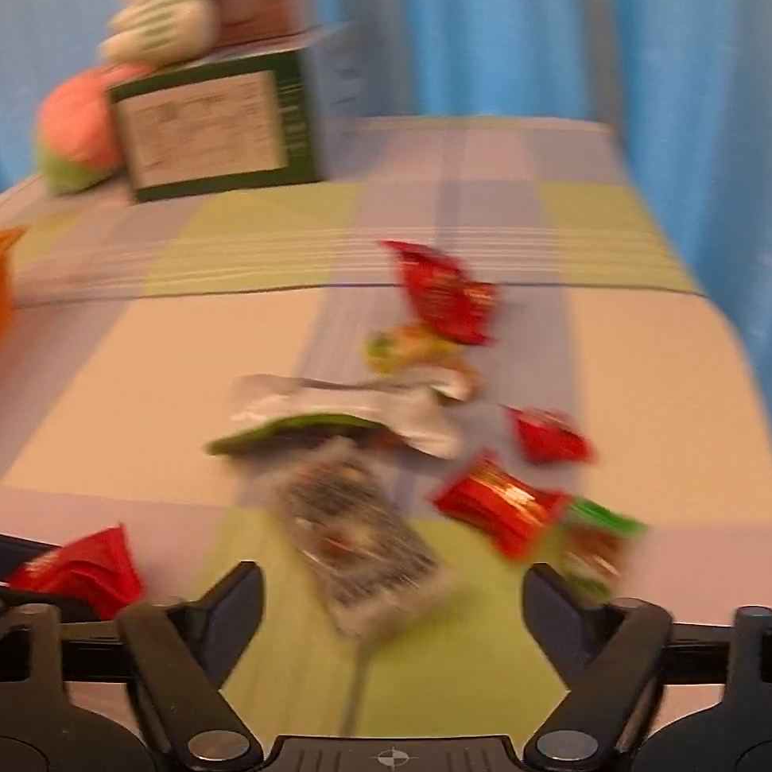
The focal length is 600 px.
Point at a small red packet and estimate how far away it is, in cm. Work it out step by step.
Position in the image: (544, 433)
Opposite edges: (548, 465), (550, 411)
Apparent size = √((550 − 548)² + (465 − 411)²) = 54 px
True size ≈ 2.3 cm
Distance = focal length × true size ÷ apparent size = 600 × 2.3 ÷ 54 = 25.6 cm
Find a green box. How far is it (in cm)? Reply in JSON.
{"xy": [219, 128], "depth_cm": 47.1}
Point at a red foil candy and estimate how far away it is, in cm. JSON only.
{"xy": [501, 506], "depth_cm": 22.2}
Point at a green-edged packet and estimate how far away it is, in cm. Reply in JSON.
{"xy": [599, 541], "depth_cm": 20.7}
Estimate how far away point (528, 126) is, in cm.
59.5
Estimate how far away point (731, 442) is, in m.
0.251
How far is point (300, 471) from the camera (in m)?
0.241
